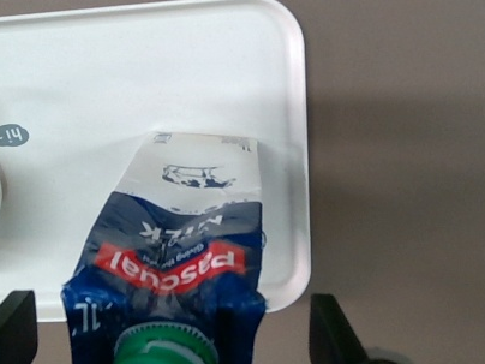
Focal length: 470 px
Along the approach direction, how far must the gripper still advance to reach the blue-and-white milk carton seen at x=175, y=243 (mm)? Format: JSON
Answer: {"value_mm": 15}
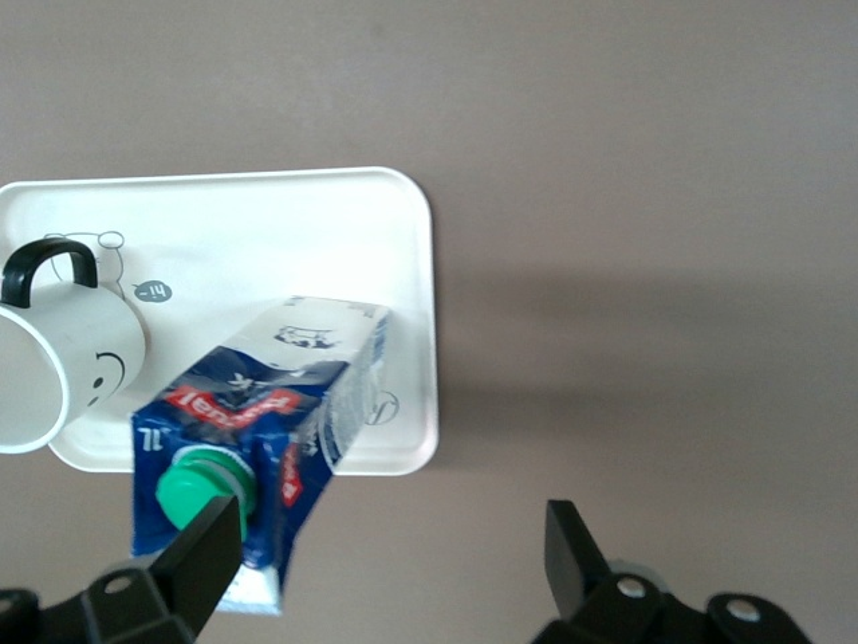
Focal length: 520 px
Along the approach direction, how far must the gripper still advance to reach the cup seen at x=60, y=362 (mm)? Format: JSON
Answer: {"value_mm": 137}
